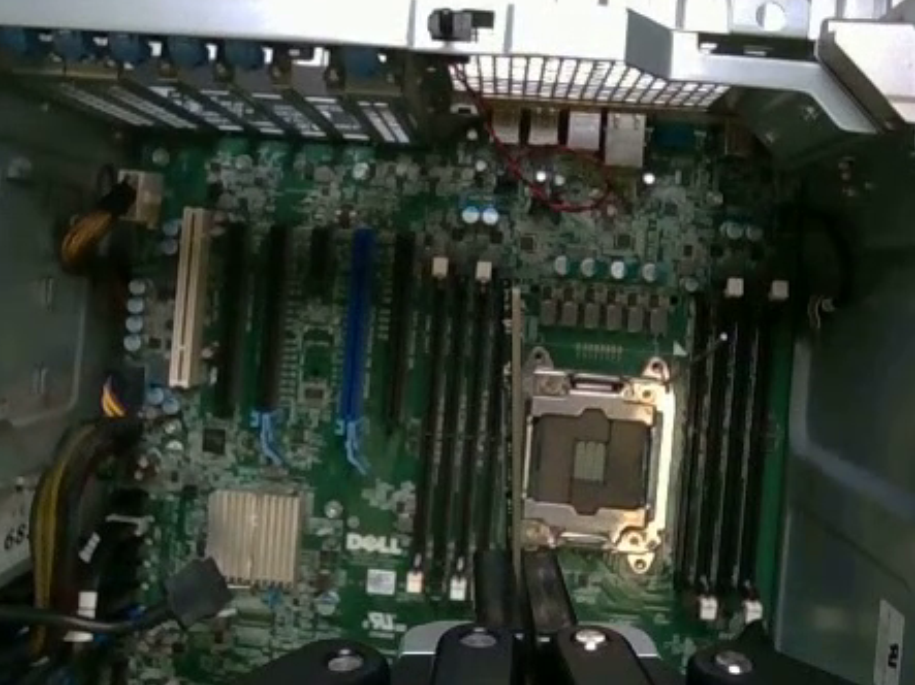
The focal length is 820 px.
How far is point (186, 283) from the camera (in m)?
0.387
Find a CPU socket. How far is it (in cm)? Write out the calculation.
Pixel: (597, 469)
Edge pixels: (589, 545), (604, 375)
Apparent size = √((604 − 589)² + (545 − 375)²) = 171 px
Actual size ≈ 8.1 cm
Depth = focal length × actual size / apparent size = 820 × 8.1 / 171 = 38.8 cm
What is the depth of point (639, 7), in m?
0.414
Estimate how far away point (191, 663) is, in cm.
39.5
